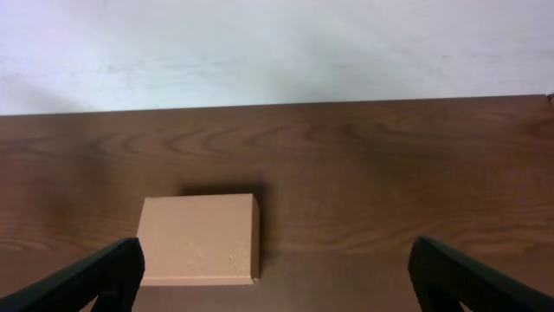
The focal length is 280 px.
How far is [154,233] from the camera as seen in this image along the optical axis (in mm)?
471

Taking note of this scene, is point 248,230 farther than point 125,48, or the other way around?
point 125,48

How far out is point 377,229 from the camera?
1.777 feet

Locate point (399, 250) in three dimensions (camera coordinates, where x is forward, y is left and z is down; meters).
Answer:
(0.520, -0.233, 0.177)

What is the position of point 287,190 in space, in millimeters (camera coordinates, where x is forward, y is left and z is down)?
(598, -28, 75)

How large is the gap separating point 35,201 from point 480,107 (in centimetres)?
105.9

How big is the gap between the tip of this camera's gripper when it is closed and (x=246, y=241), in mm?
374

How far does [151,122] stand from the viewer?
723 mm

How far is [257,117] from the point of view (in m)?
0.70

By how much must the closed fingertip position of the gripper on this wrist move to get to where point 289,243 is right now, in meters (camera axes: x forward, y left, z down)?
(0.451, -0.029, 0.137)

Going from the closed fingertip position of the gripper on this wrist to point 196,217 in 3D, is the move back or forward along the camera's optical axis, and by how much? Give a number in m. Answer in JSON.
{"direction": "forward", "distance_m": 0.385}

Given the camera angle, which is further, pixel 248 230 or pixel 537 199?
pixel 537 199

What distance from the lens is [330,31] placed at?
1.706 ft

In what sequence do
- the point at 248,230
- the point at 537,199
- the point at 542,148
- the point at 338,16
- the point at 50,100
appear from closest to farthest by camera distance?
the point at 248,230 → the point at 338,16 → the point at 537,199 → the point at 542,148 → the point at 50,100

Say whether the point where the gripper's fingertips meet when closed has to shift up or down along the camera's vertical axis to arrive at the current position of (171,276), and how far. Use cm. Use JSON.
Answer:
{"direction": "down", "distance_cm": 15.4}

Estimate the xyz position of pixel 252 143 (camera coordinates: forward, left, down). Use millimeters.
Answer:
(662, 52, -27)

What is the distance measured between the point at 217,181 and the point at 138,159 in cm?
21.0

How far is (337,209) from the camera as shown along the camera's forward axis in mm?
568

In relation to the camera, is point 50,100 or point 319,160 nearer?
point 319,160

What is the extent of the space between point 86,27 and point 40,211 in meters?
0.42

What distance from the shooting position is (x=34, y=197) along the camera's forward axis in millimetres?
650

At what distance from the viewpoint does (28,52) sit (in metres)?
0.58

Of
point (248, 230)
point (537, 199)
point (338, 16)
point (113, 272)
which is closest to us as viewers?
point (113, 272)

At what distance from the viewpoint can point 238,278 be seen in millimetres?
430

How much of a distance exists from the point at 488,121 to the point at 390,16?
0.36m

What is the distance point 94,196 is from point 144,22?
399 mm

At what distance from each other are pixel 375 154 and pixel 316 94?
196 millimetres
